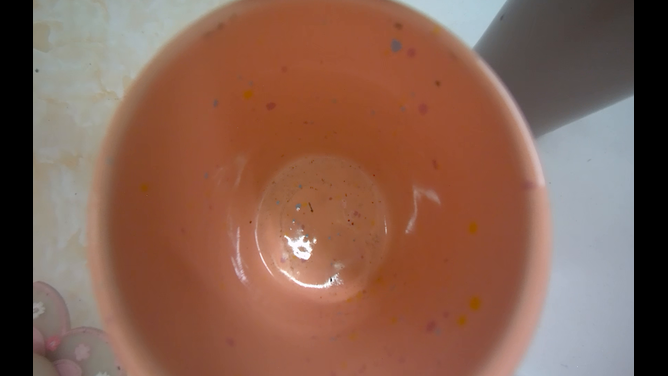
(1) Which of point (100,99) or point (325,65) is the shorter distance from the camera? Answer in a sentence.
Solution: Point (325,65) sits closer.
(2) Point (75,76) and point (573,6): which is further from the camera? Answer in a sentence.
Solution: Point (75,76) lies farther out.
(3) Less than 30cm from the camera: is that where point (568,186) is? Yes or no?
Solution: Yes.
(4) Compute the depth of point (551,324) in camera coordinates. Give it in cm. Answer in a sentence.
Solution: The depth is 15.7cm.
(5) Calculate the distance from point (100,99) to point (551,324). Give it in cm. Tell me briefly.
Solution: 37.6cm
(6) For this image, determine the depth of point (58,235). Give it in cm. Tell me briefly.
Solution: Maybe 17.3cm.
